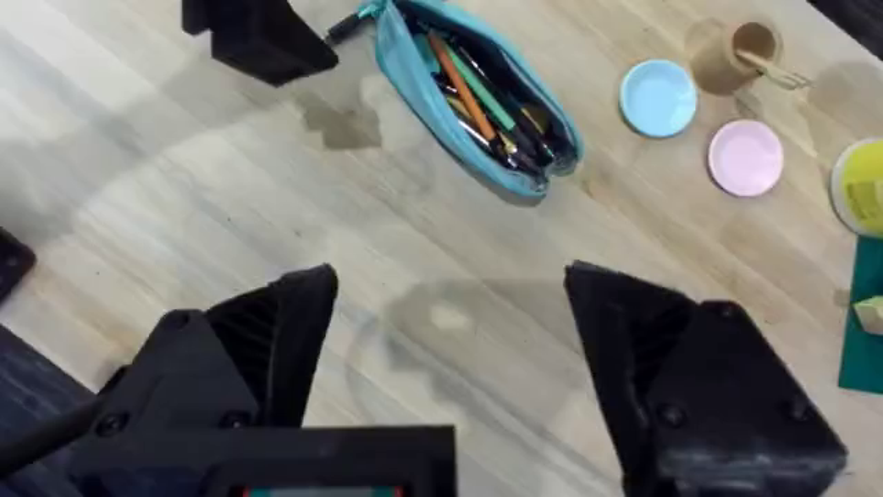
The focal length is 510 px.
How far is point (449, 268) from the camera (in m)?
0.508
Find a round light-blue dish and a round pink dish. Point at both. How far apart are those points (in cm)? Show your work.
Round light-blue dish: pixel (658, 97), depth: about 51.8 cm
Round pink dish: pixel (745, 155), depth: about 52.2 cm
Gap in the image plane: about 10.9 cm
Depth gap = 52.2 - 51.8 = 0.4 cm
Total distance = sqrt(gap in the image plane^2 + depth gap^2) = sqrt(10.9^2 + 0.4^2) = 10.9 cm
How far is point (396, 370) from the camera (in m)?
0.502
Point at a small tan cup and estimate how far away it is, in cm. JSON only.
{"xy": [731, 54], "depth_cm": 47.4}
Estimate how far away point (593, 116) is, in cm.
52.2
